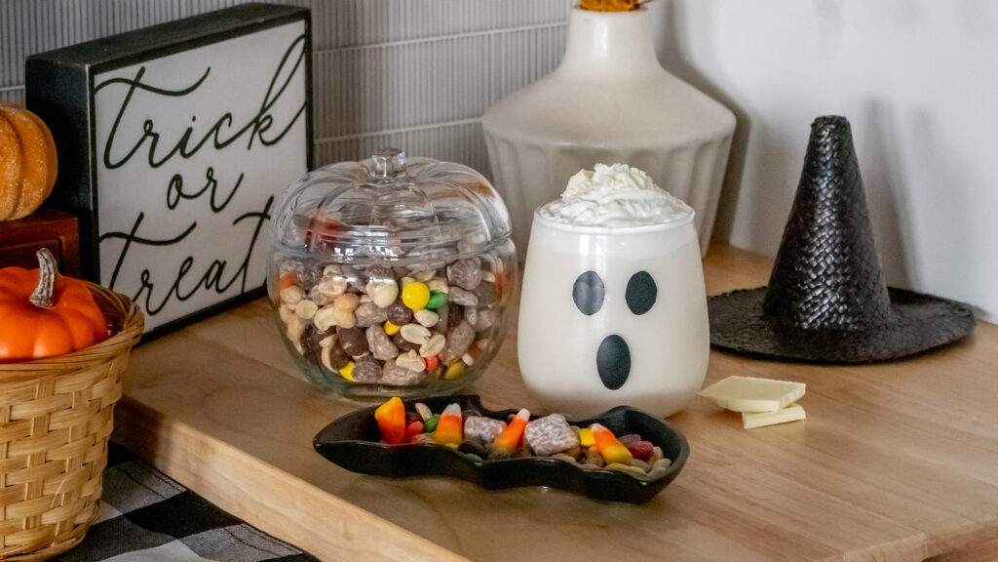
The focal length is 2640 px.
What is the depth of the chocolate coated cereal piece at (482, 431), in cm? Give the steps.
Edge pixels: (464, 424), (505, 424)
Actual span ≈ 2.2 cm
Span in pixels = 505 − 464 = 41 px
Depth = focal length × actual span ÷ span in pixels = 2640 × 2.2 ÷ 41 = 141.7 cm
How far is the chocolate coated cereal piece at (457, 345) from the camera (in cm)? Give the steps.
Edge pixels: (441, 359), (472, 327)
Actual span ≈ 2.5 cm
Span in pixels = √((472 − 441)² + (359 − 327)²) = 45 px
Depth = focal length × actual span ÷ span in pixels = 2640 × 2.5 ÷ 45 = 146.7 cm
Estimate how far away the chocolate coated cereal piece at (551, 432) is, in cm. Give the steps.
Edge pixels: (525, 442), (573, 427)
Actual span ≈ 2.6 cm
Span in pixels = √((573 − 525)² + (442 − 427)²) = 50 px
Depth = focal length × actual span ÷ span in pixels = 2640 × 2.6 ÷ 50 = 137.3 cm
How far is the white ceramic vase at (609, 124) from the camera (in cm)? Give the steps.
Edge pixels: (482, 128), (736, 128)
Actual span ≈ 16.4 cm
Span in pixels = 736 − 482 = 254 px
Depth = focal length × actual span ÷ span in pixels = 2640 × 16.4 ÷ 254 = 170.5 cm
